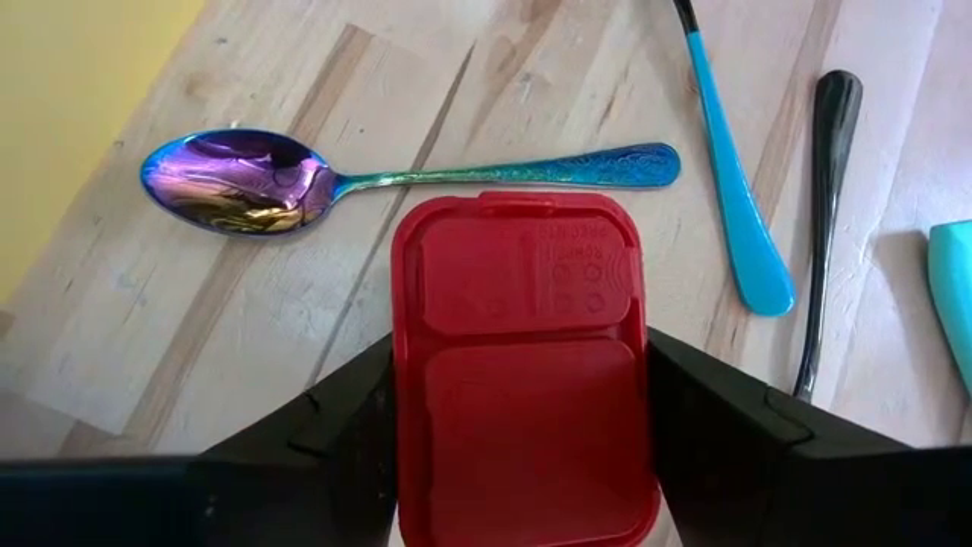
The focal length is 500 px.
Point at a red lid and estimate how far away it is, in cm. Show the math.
Position in the image: (523, 365)
Opposite edges: (392, 371), (645, 367)
Apparent size = √((645 − 392)² + (371 − 367)²) = 253 px
Actual size ≈ 4.6 cm
Distance = focal length × actual size ÷ apparent size = 500 × 4.6 ÷ 253 = 9.1 cm
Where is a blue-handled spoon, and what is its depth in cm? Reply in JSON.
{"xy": [735, 181], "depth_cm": 18.5}
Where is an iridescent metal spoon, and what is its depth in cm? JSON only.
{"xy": [380, 173], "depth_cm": 17.0}
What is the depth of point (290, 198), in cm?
15.6
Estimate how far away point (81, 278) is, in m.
0.155
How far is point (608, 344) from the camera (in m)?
0.090
